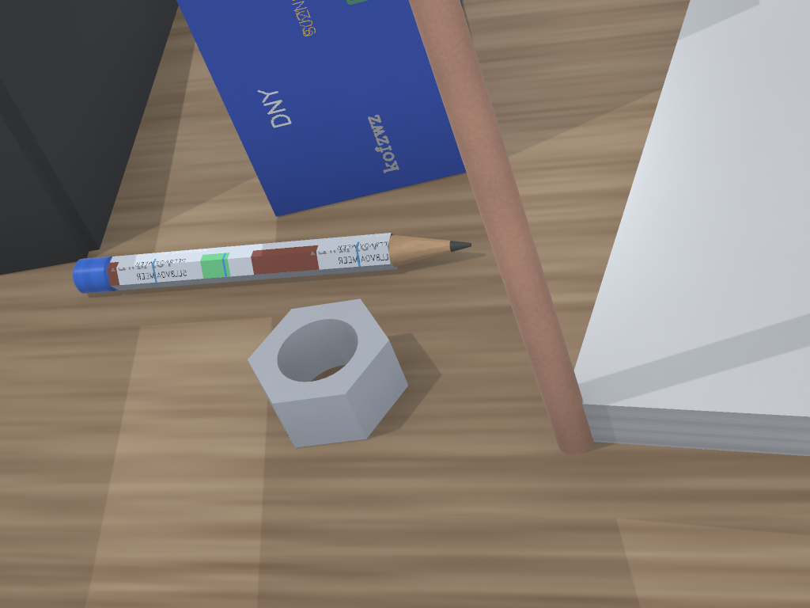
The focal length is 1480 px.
[request] The nut near (319, 351) further away than the point at (157, 172)? True or false?
[reply] False
[request] Determine whether the point at (715, 427) is positioned farther from the camera than the pencil near (256, 262). True or false?
[reply] False
[request] How far from the camera would you say the point at (157, 265) is?
[reply] 41.9 centimeters
